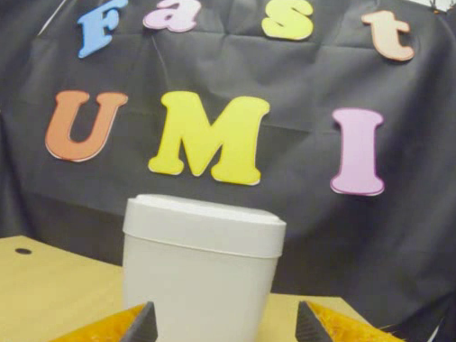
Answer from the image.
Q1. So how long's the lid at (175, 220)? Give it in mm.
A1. about 185 mm

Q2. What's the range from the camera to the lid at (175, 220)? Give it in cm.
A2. about 31.0 cm

